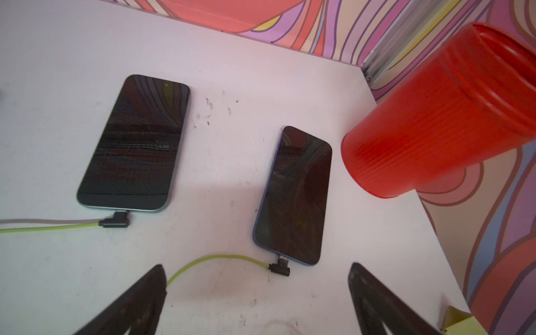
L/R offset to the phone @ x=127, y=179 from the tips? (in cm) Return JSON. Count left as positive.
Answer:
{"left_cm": 12.0}
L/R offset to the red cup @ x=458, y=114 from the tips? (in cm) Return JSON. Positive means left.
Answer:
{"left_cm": -16.4}
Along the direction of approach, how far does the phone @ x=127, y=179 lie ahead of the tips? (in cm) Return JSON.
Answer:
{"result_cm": 8.4}
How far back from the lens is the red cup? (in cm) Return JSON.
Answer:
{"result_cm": 15.5}
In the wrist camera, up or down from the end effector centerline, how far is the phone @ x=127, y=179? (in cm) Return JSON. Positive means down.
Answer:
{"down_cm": -0.3}
